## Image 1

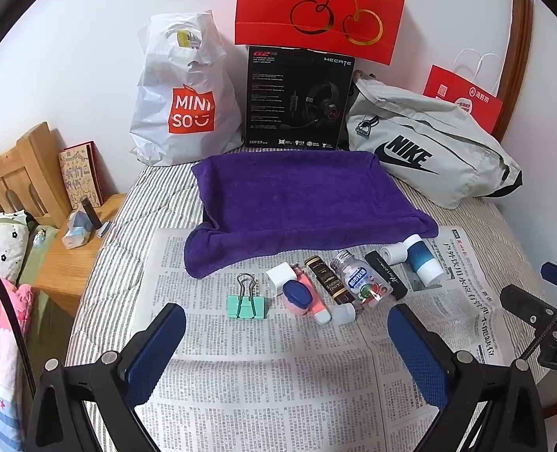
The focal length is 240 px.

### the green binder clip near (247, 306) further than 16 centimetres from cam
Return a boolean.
True

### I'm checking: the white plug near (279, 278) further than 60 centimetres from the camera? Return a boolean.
False

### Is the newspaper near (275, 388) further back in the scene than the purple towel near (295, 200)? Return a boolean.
False

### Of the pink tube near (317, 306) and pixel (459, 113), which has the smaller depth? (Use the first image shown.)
The pink tube near (317, 306)

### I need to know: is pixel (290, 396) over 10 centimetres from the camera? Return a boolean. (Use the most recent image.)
True

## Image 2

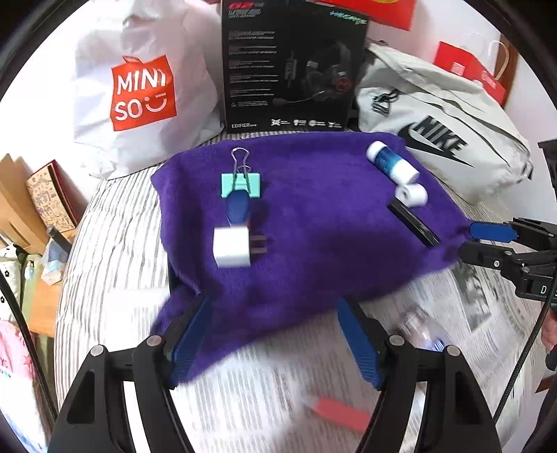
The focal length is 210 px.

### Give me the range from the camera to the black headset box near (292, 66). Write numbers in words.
Twenty-three centimetres

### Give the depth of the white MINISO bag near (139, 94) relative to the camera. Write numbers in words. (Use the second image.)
Sixteen centimetres

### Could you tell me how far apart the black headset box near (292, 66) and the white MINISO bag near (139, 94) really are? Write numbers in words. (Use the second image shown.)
Twenty-one centimetres

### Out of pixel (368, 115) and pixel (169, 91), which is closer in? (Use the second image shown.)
Pixel (169, 91)

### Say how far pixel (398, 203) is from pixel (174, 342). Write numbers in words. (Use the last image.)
Twenty-six centimetres

